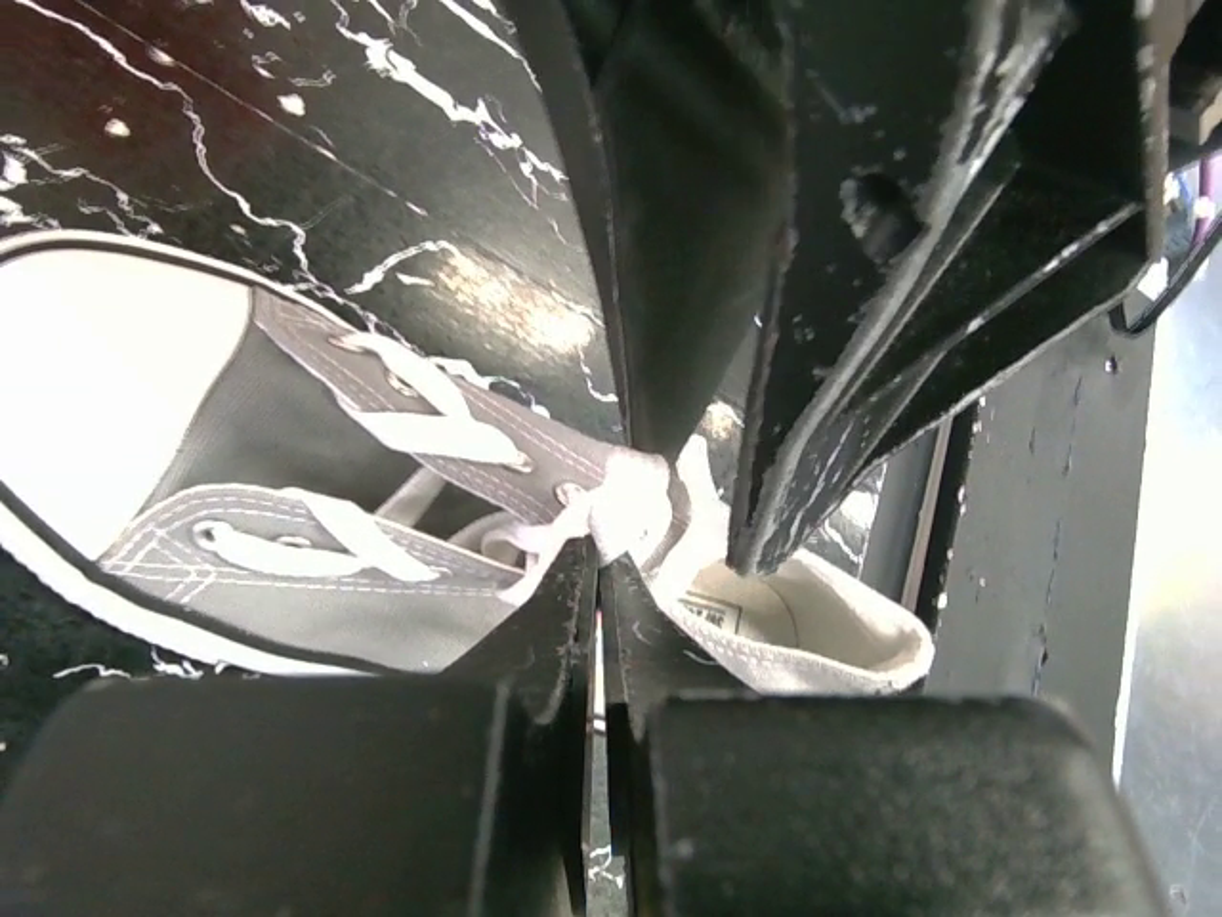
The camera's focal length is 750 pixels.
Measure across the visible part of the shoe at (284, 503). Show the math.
Physical size ≈ 8.7 cm
Opposite edges: (217, 662), (358, 330)
Apparent size = sqrt((358 - 217)^2 + (662 - 330)^2) = 361 px
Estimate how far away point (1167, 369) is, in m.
0.417
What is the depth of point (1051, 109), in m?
0.085
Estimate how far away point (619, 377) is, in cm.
13.8
